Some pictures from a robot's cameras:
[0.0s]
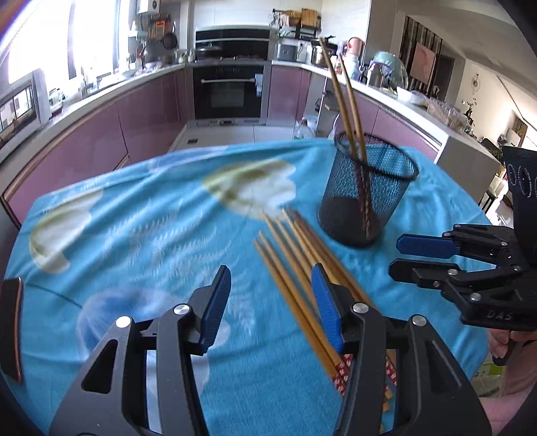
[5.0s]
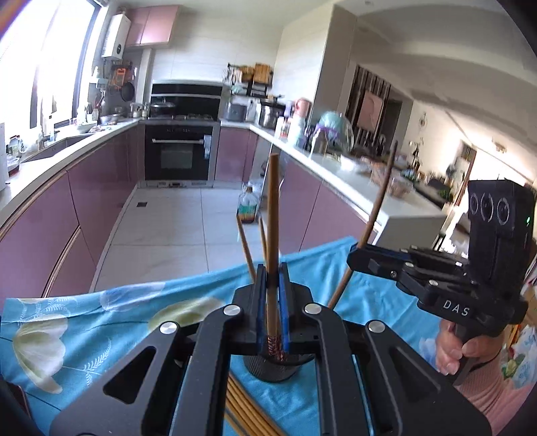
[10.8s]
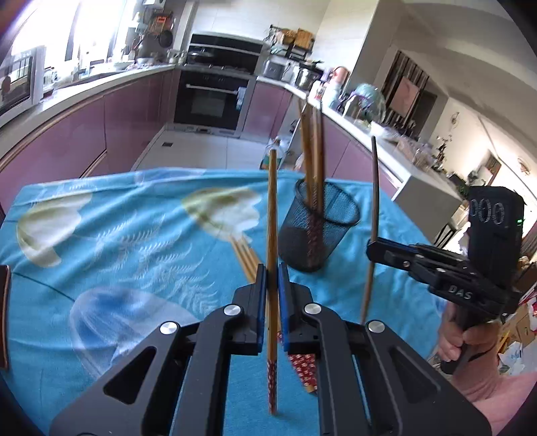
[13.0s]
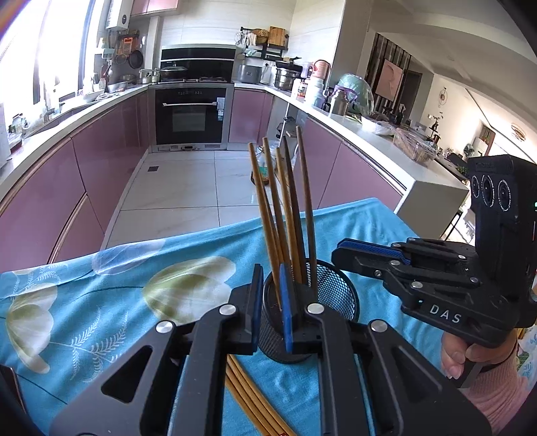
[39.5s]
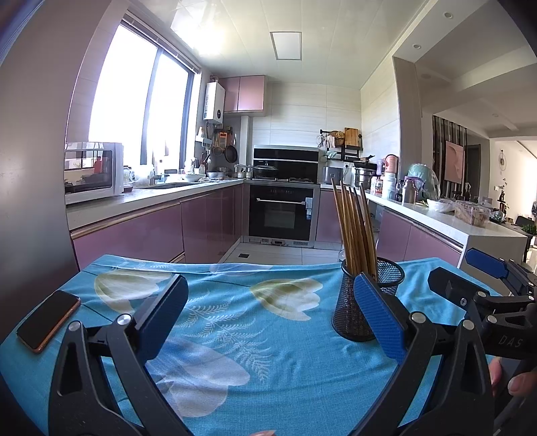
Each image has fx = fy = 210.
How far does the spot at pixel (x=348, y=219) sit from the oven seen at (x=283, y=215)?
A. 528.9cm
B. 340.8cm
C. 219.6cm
C. 219.6cm
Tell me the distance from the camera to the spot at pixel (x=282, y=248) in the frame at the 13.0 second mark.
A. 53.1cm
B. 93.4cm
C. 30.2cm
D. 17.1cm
D. 17.1cm
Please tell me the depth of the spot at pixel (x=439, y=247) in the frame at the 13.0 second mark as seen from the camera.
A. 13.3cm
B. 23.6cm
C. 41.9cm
A. 13.3cm
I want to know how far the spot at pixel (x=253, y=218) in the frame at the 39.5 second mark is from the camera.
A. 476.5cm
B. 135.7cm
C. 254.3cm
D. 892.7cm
C. 254.3cm
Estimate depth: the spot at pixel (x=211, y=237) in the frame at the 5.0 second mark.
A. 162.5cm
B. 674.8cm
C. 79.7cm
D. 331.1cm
A. 162.5cm
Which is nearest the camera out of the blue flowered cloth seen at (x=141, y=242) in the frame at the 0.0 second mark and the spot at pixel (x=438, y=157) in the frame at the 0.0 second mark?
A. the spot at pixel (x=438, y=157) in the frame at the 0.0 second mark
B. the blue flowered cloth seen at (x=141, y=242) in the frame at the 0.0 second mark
B. the blue flowered cloth seen at (x=141, y=242) in the frame at the 0.0 second mark
